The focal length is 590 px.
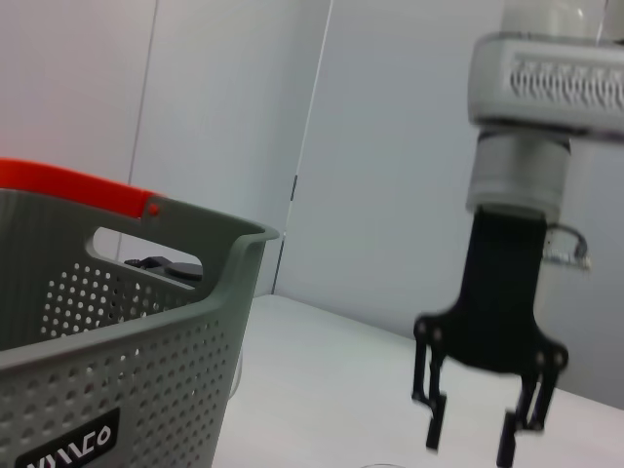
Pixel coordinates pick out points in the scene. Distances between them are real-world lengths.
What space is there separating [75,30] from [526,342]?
45.5 cm

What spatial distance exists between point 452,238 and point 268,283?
12.35 inches

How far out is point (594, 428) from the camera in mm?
713

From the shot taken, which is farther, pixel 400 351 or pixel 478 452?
pixel 400 351

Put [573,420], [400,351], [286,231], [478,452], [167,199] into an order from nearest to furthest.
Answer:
1. [167,199]
2. [478,452]
3. [573,420]
4. [400,351]
5. [286,231]

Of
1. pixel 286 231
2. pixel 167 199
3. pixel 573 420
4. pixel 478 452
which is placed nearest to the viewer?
pixel 167 199

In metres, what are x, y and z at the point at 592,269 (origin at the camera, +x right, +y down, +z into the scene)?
(0.407, 0.045, 0.851)

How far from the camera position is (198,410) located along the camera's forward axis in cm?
36.1

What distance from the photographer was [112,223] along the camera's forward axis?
18.86 inches

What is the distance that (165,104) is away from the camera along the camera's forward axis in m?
0.66

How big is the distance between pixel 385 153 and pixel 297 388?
0.44 meters

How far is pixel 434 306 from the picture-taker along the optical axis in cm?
92.8

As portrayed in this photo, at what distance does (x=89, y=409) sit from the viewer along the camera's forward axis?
26.5 centimetres

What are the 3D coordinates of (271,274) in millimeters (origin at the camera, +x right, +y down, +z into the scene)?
(-58, 62, 1010)

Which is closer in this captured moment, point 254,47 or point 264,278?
point 254,47

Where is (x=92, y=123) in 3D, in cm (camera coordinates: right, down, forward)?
(-20.5, -11.0, 57.3)

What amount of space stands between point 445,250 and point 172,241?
1.840 ft

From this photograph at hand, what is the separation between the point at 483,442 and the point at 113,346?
46.3 centimetres

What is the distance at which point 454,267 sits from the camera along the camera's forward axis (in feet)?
3.00

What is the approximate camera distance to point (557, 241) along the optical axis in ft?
2.86

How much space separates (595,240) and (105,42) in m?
0.69

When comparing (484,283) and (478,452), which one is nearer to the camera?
(484,283)

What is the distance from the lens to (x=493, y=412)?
0.70 metres
